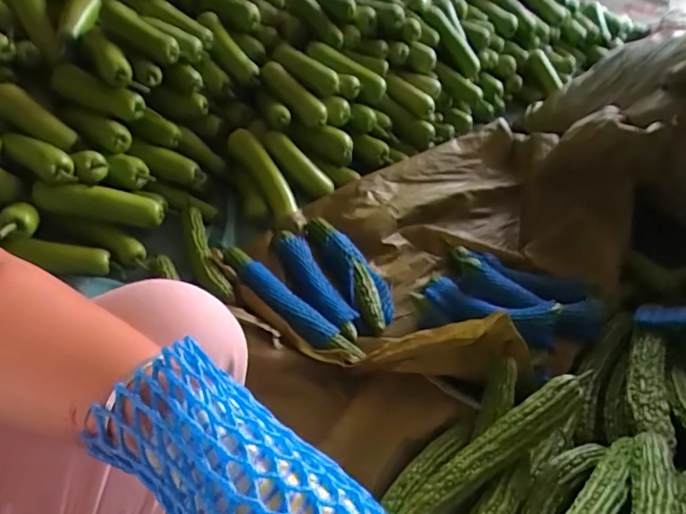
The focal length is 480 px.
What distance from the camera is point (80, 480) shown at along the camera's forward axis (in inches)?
11.91

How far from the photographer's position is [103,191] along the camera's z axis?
3.064 ft

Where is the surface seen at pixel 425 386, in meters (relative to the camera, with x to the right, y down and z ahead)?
(0.123, 0.194, 0.718)

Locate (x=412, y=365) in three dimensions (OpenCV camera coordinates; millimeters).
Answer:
(107, 167, 737)

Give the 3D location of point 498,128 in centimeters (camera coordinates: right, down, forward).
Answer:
(40.6, -33.4, 125.1)

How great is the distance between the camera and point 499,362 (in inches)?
27.65

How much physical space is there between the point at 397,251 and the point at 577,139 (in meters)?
0.448

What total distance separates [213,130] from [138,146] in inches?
6.40

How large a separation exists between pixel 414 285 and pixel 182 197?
520mm

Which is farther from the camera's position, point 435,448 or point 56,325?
point 435,448

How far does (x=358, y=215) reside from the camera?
42.79 inches

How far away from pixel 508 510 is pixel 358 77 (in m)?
0.934

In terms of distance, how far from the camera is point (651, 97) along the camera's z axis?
42.93 inches

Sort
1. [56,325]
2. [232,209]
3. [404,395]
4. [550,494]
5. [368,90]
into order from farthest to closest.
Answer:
[368,90]
[232,209]
[404,395]
[550,494]
[56,325]

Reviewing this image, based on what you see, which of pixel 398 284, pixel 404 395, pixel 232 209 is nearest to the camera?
pixel 404 395

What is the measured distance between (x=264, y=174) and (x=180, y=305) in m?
0.675

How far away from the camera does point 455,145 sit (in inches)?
49.33

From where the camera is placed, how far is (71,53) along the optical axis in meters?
1.002

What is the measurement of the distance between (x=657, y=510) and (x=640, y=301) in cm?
51.0

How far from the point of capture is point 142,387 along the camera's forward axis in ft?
0.797

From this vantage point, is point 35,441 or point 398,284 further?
point 398,284

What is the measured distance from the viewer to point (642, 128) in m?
1.039

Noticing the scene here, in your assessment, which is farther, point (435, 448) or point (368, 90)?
point (368, 90)
